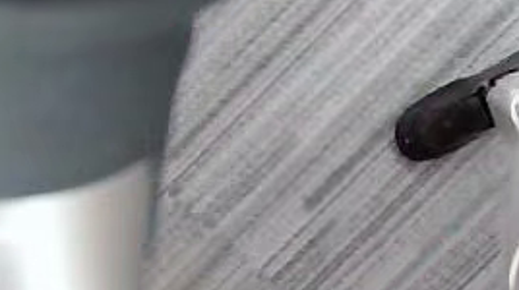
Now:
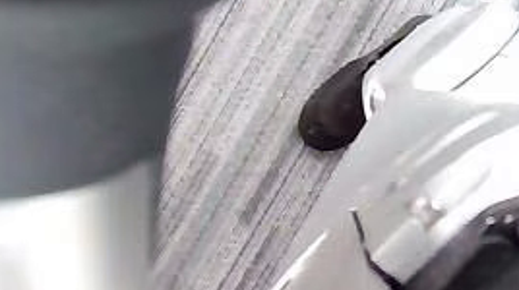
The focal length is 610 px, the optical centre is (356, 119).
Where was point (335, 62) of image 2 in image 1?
[431, 79]
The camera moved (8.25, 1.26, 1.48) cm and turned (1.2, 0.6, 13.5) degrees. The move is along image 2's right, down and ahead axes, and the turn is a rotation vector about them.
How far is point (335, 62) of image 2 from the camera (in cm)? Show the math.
In image 1: (431, 79)
Lens distortion: small
With the camera's turn undone = (431, 79) rotated by (-1.2, -0.6, -13.5) degrees = (415, 76)
Disparity in x = 415 − 335 = 80 px
Pixels from centre = 415 − 356 = 59 px
Depth = (focal length × move right − pixels from centre × move ahead) / disparity = (610 × 8.25 − 59 × 1.48) / 80 = (5032.5 − 87.32) / 80 = 4945.18 / 80 = 61.8 cm
